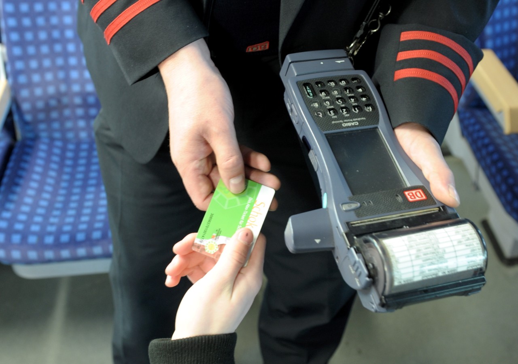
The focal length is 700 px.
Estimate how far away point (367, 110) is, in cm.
68.6
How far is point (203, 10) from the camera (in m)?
0.68
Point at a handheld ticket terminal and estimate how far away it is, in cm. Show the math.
Location: (372, 194)
Endpoints: (293, 53), (432, 298)
Span in pixels = √((432 - 293)² + (298 - 53)²) = 282 px
True span ≈ 24.6 cm
Distance = focal length · true span / span in pixels = 700 · 24.6 / 282 = 61.1 cm
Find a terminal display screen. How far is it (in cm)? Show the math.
Location: (365, 161)
Endpoints: (330, 133), (394, 189)
Span in pixels = √((394 - 330)² + (189 - 133)²) = 85 px
True span ≈ 7.9 cm
Distance = focal length · true span / span in pixels = 700 · 7.9 / 85 = 65.1 cm
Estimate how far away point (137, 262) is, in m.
0.84
